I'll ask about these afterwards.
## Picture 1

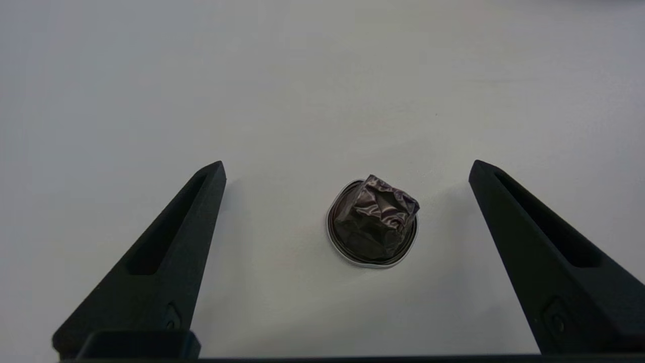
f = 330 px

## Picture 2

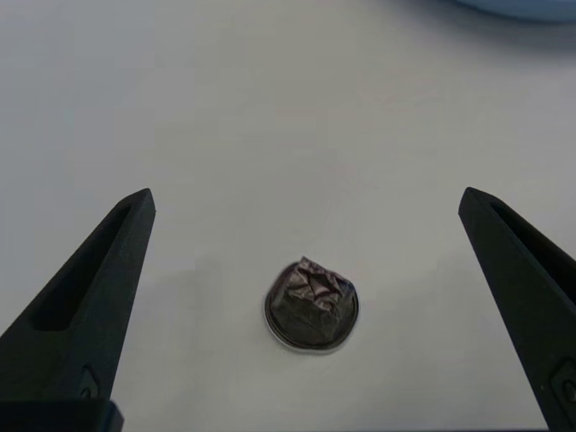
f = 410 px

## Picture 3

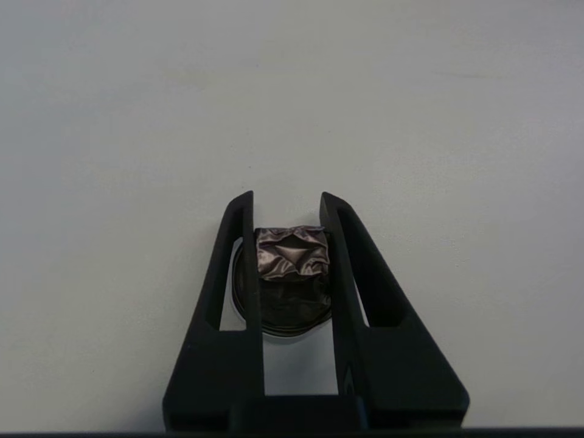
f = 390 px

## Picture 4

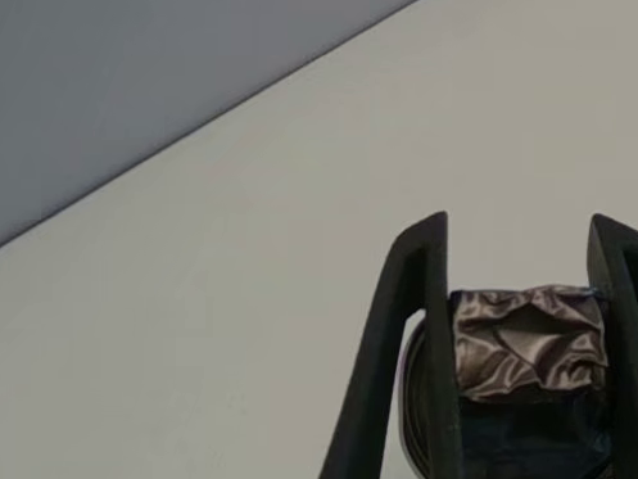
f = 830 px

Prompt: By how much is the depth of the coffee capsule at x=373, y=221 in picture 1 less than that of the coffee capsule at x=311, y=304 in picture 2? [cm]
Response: 2.6

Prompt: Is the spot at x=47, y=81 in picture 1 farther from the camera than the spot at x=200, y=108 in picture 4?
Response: no

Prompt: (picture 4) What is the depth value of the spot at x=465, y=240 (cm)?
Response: 20.8

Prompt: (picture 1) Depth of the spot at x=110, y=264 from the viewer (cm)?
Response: 12.3

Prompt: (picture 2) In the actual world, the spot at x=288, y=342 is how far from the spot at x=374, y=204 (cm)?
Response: 6.9

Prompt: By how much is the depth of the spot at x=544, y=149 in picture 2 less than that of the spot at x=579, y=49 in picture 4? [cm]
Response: 5.6

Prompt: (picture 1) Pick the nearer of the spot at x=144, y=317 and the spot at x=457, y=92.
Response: spot at x=144, y=317

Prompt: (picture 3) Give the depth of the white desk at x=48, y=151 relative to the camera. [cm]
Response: 12.3

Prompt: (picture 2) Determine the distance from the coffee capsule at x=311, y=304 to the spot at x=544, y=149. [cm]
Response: 14.0

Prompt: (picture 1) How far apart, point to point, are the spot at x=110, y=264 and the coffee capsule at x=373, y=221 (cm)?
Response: 10.1

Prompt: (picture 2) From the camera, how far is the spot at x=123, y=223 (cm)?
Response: 10.0

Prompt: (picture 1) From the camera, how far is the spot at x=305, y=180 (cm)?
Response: 13.6

